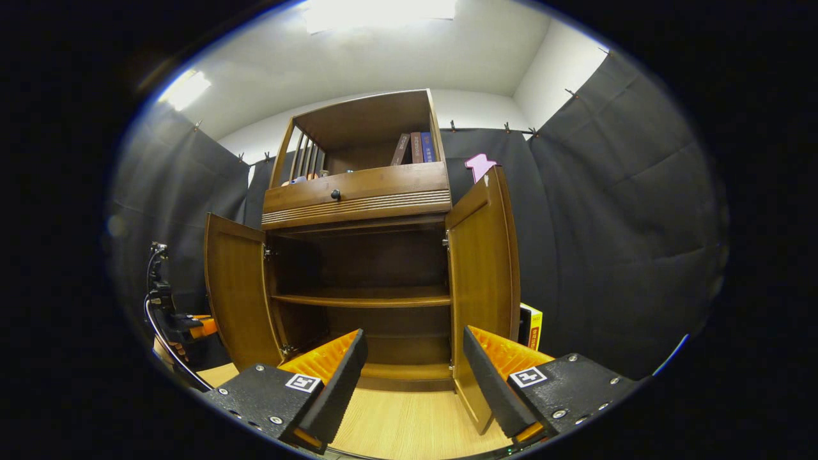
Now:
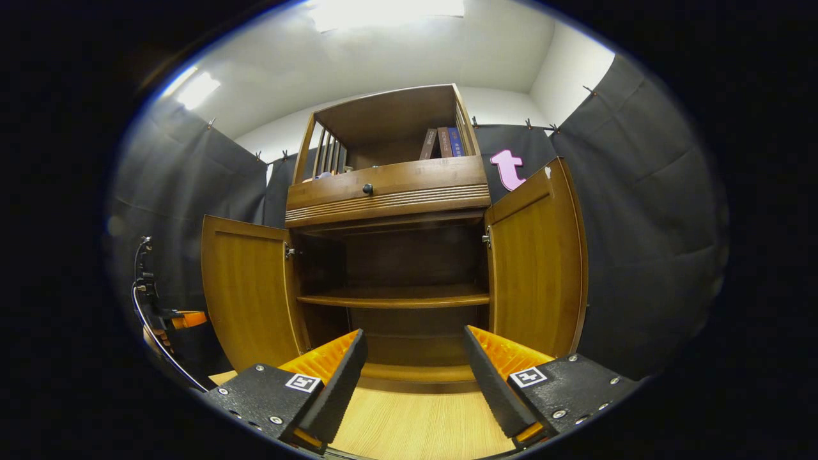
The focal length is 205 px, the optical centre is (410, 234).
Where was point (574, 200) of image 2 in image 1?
[506, 208]
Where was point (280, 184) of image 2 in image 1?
[261, 186]
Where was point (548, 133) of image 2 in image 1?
[527, 136]
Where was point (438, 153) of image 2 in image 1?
[410, 158]
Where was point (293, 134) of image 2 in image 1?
[276, 136]
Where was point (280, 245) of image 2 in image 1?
[260, 246]
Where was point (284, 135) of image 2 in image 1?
[267, 137]
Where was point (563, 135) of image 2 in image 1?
[542, 138]
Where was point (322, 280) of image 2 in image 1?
[297, 281]
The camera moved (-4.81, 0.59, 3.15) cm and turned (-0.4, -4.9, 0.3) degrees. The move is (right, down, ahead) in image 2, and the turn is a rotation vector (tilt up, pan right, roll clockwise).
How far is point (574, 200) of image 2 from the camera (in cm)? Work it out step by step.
In image 1: (506, 208)
Lens distortion: too large to triangulate
Depth ≈ 15.7 cm
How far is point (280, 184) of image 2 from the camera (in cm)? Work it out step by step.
In image 1: (261, 186)
Lens distortion: too large to triangulate
Depth ≈ 112.3 cm
